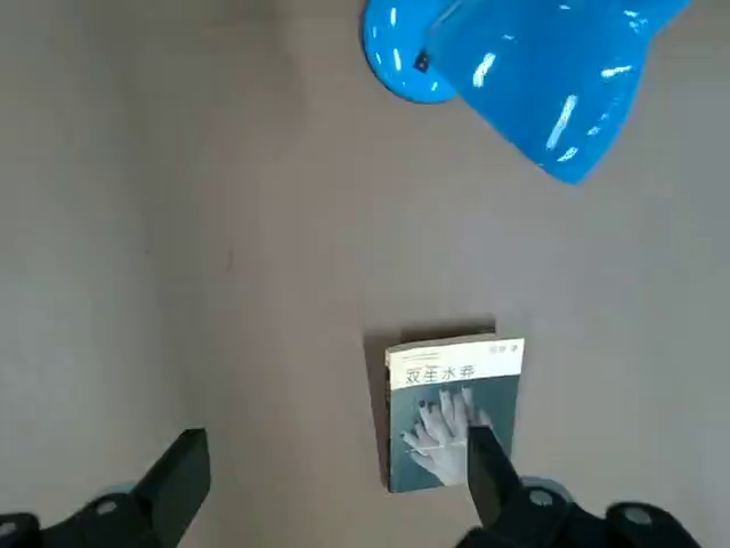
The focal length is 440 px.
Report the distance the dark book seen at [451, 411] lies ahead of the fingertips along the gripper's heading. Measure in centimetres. 37.2
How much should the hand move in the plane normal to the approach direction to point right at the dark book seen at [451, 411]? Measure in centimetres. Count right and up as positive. (11.1, -15.6)
